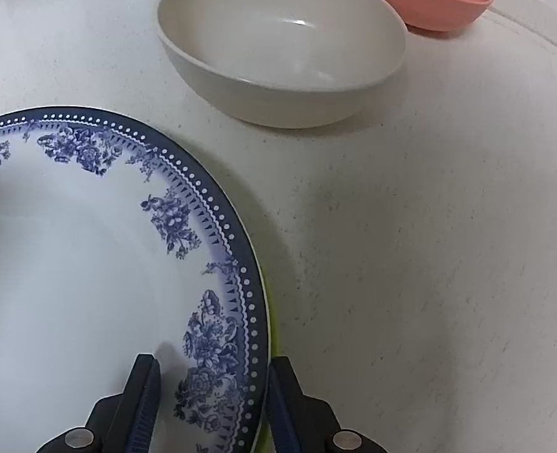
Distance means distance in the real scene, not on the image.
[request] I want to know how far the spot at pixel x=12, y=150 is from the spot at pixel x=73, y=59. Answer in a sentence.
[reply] A straight line from the spot at pixel x=12, y=150 to the spot at pixel x=73, y=59 would be 9.4 cm long.
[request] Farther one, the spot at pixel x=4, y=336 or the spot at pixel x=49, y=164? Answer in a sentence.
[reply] In this photo, of the spot at pixel x=4, y=336 and the spot at pixel x=49, y=164, the more distant one is the spot at pixel x=49, y=164.
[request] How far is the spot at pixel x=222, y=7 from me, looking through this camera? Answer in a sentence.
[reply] From the viewpoint of this photo, the spot at pixel x=222, y=7 is 19.4 cm away.
